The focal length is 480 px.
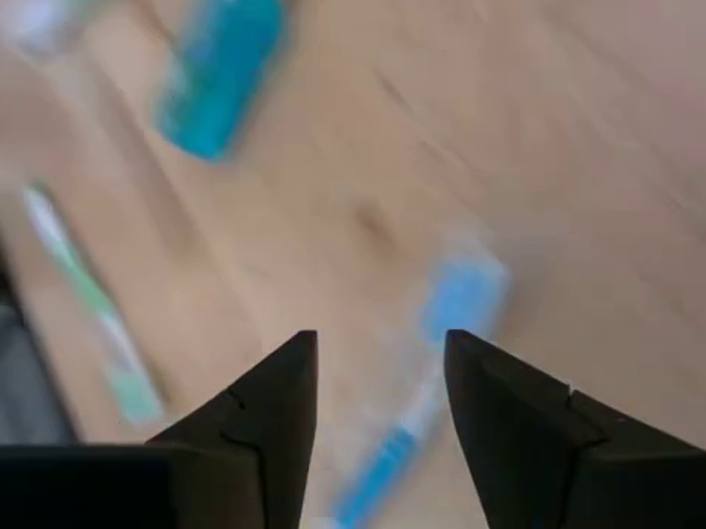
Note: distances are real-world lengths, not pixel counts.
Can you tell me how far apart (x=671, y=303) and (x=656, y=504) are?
93mm

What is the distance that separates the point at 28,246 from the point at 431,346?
304mm

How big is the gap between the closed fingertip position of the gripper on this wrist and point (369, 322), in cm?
6.5

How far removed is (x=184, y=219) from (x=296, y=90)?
0.09 meters

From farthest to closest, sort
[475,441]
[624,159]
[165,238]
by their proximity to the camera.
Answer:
[165,238]
[624,159]
[475,441]

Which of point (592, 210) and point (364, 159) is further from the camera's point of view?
point (364, 159)

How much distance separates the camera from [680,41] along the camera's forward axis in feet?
0.39

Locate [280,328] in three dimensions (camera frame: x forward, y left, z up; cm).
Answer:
(19.9, 3.1, -2.7)

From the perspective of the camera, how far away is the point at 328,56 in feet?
0.57

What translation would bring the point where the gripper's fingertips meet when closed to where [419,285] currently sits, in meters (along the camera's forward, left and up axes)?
(0.052, -0.016, 0.012)

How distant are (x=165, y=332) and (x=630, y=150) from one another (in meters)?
0.22

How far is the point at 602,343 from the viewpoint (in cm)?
13.2

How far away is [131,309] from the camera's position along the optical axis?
0.26 m

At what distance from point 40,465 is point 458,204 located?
0.442 ft

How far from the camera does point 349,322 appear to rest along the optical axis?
0.18 metres

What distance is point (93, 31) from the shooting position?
25.6cm

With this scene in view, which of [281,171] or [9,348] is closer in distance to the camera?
[281,171]

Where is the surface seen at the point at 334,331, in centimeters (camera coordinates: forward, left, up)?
(18.3, 0.7, -2.6)

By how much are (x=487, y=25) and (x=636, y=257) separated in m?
0.08

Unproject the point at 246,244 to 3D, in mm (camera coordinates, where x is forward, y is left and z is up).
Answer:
(206, 47, 9)

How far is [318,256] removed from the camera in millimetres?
184

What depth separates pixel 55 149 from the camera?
0.953ft

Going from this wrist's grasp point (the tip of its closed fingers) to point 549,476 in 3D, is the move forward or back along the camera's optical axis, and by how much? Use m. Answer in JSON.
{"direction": "back", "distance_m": 0.045}

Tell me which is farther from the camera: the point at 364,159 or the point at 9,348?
the point at 9,348

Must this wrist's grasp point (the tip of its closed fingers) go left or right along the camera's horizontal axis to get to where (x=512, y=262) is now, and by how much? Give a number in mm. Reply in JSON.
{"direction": "right", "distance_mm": 41}

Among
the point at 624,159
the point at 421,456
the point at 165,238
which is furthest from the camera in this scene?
the point at 165,238

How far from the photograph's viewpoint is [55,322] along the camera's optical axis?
12.25 inches
